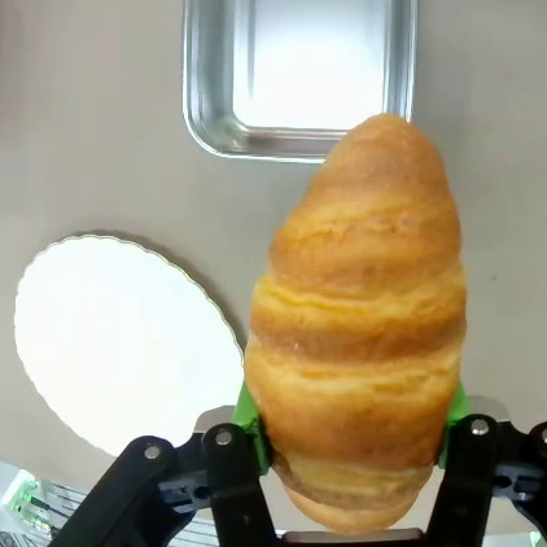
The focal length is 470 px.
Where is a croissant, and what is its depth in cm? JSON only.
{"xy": [359, 315], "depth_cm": 10.5}
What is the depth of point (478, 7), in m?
0.268
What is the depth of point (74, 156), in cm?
31.9
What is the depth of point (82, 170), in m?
0.322
